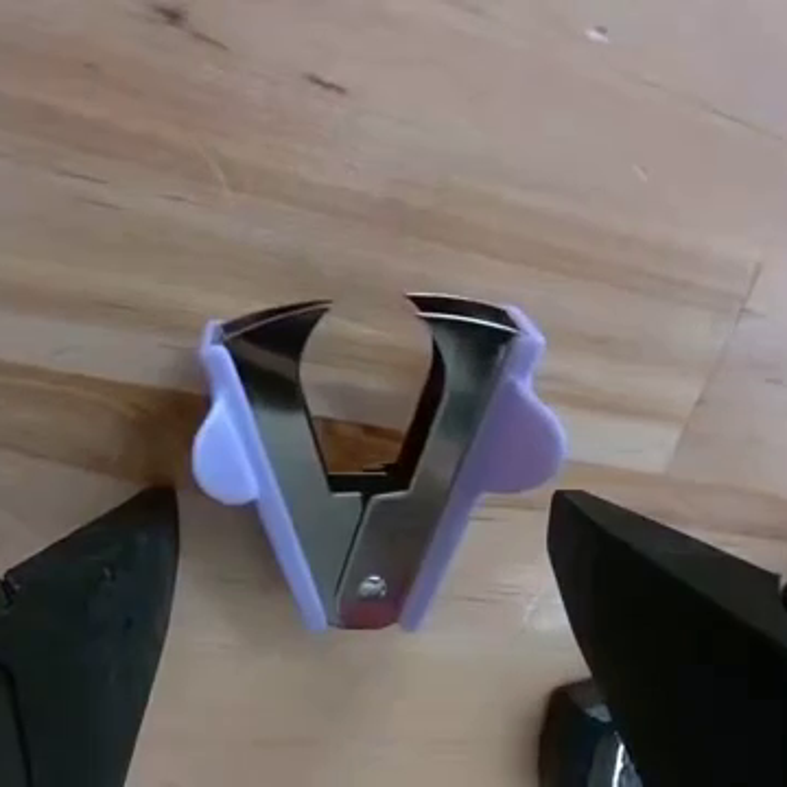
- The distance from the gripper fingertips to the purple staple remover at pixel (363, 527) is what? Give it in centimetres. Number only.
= 0.7
